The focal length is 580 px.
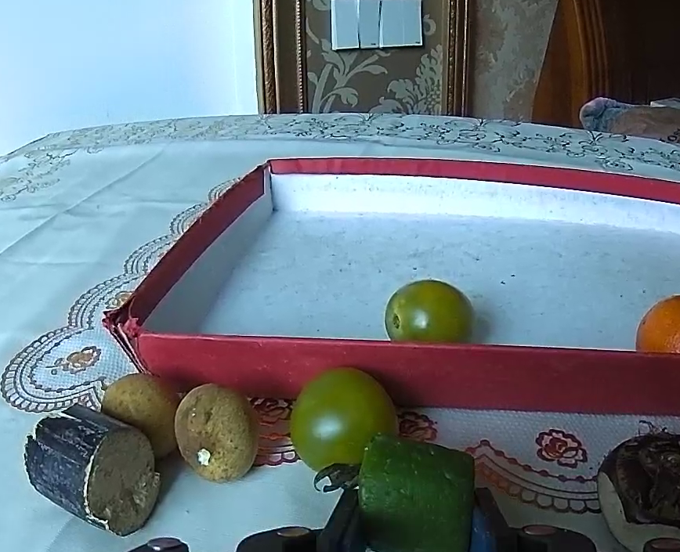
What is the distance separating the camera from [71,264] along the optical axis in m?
0.339

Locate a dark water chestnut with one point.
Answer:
(663, 489)

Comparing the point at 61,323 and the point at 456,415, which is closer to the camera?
the point at 456,415

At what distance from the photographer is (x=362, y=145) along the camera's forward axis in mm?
512

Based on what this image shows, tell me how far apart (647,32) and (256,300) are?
1.326 meters

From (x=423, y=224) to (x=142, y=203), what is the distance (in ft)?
0.703

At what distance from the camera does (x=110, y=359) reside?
246 millimetres

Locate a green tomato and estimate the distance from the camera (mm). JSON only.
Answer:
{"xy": [430, 311], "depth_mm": 213}

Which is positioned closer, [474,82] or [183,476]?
[183,476]

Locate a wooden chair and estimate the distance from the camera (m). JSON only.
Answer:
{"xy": [673, 47], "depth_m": 1.247}

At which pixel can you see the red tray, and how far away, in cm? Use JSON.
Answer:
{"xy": [500, 380], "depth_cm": 19.1}

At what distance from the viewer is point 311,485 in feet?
0.580

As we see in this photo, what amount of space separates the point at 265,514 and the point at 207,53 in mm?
853

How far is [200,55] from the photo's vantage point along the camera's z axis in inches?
34.57

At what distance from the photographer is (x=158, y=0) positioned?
81.7 cm

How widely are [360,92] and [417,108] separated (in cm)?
12.7

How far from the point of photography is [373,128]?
59.5 centimetres

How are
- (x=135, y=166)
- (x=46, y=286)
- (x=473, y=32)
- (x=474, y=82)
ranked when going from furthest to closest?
(x=474, y=82), (x=473, y=32), (x=135, y=166), (x=46, y=286)

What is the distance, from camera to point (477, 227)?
0.342 m

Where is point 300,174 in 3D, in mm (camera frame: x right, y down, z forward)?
(-26, -64, 367)

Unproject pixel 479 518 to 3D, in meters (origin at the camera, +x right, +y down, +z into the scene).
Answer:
(0.031, 0.054, 0.120)
